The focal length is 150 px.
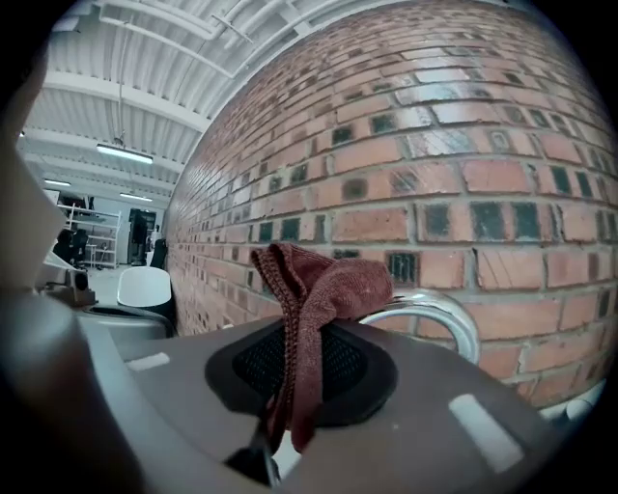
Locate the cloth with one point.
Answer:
(315,288)

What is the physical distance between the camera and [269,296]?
0.309 metres

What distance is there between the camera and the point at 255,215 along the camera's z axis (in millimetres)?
367

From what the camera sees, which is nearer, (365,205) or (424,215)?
(424,215)

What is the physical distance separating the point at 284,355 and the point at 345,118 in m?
0.377

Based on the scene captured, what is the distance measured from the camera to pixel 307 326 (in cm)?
8.6

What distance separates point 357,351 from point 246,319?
38.5cm

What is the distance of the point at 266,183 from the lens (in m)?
0.355

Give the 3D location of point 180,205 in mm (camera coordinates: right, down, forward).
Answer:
(-1543, -468, 1382)

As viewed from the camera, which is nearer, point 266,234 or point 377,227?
point 377,227

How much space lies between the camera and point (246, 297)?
1.185 ft

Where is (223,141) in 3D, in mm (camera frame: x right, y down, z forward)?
(-495, -602, 669)

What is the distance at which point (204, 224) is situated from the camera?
0.642 meters

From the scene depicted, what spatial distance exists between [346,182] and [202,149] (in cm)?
163.8

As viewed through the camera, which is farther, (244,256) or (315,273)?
(244,256)

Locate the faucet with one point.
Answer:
(445, 317)

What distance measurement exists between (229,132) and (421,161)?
3.048 feet

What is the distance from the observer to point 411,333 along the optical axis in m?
0.152

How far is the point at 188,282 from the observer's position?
785mm
